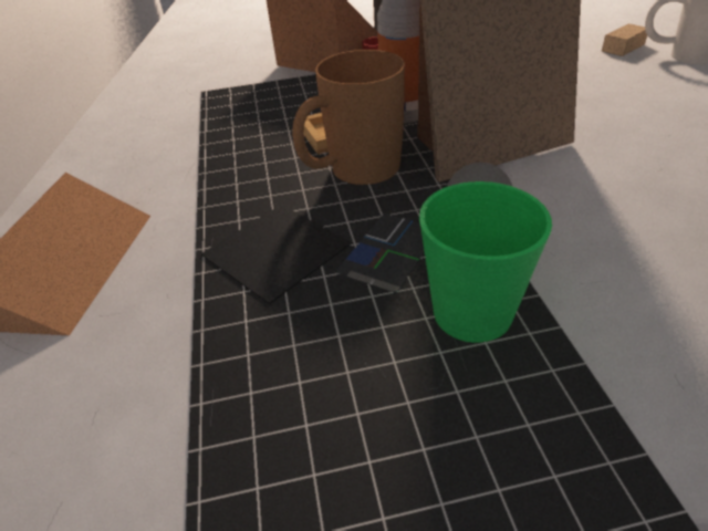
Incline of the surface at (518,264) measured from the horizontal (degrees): 82 degrees
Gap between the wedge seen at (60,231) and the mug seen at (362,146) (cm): 15.3cm
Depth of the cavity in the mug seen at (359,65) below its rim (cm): 9.9cm
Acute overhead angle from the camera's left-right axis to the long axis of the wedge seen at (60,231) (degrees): 83 degrees
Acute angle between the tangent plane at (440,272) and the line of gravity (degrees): 8 degrees
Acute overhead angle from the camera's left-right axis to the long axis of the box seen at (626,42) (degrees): 39 degrees
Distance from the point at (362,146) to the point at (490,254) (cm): 17.1cm
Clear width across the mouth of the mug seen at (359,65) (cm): 7.6cm
